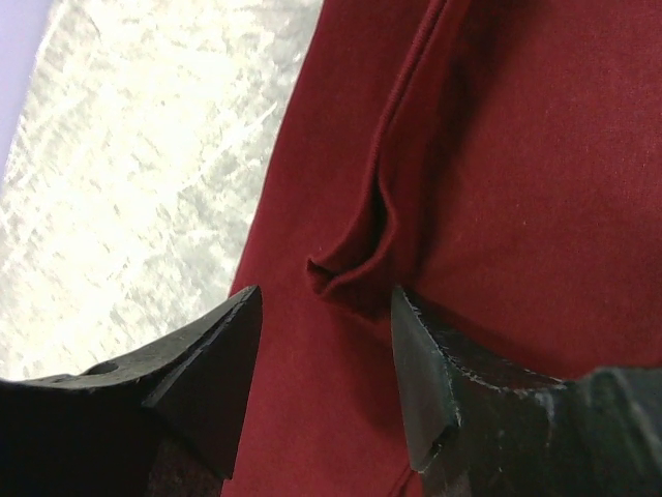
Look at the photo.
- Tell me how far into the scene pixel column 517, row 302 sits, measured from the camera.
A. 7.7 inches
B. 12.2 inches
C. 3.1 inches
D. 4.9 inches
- D. 4.9 inches
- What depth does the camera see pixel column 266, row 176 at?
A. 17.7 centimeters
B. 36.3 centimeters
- A. 17.7 centimeters
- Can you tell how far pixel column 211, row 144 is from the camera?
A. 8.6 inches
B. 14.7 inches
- A. 8.6 inches
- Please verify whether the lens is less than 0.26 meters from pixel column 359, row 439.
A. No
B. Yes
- B. Yes
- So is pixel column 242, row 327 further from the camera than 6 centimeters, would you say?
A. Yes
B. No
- A. Yes
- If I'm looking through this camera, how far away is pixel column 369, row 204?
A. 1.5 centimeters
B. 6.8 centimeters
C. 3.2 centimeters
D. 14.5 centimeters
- D. 14.5 centimeters
